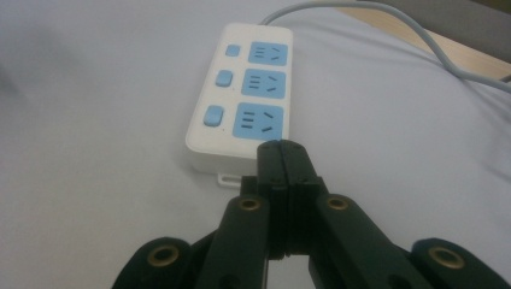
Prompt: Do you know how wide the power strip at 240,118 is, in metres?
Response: It's about 0.07 metres across.

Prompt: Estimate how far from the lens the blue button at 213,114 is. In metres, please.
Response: It's about 0.19 metres away.

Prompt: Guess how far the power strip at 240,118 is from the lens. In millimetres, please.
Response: Close to 191 millimetres.

